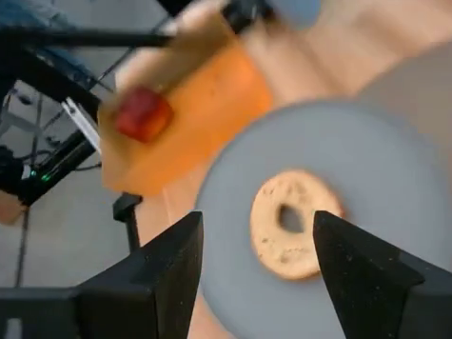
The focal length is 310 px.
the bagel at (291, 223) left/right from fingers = right 4.7 centimetres
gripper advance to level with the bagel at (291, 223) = 17.9 centimetres
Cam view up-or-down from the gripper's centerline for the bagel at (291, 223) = down
